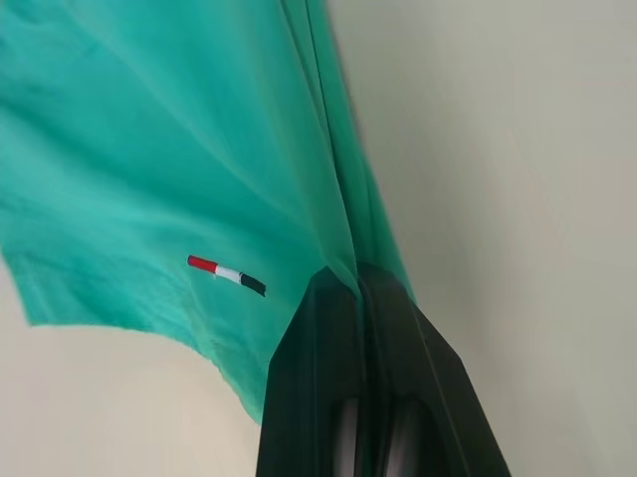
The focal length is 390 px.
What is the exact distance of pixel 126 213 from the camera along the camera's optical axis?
0.16m

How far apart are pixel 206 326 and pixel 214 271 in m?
0.03

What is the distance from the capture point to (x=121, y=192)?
6.12 inches

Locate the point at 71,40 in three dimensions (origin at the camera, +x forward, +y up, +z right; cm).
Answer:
(15.3, 8.0, -9.9)

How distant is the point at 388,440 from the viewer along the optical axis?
0.06 meters

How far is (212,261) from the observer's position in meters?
0.14

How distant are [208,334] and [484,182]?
0.12 m

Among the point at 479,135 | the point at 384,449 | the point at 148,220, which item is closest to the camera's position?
the point at 384,449

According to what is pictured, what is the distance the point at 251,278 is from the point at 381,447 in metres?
0.08

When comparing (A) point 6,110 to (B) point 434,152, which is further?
(A) point 6,110

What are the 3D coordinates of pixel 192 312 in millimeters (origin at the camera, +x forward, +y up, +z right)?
(163, -30, -53)

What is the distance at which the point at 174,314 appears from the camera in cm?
17.1

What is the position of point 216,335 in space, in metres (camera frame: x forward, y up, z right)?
(0.158, -0.039, -0.042)

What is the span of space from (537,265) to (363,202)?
5.9 centimetres

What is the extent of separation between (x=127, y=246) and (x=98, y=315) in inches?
2.17

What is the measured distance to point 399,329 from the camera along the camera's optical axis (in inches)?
2.67

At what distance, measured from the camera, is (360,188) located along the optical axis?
0.10 meters

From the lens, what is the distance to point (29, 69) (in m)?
0.16

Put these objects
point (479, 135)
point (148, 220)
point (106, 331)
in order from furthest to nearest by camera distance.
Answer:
point (106, 331) > point (148, 220) > point (479, 135)

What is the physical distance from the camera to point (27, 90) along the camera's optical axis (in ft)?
0.55

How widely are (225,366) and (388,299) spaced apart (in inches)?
4.34

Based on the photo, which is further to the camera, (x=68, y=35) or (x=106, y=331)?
(x=106, y=331)

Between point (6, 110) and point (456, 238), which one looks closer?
point (456, 238)
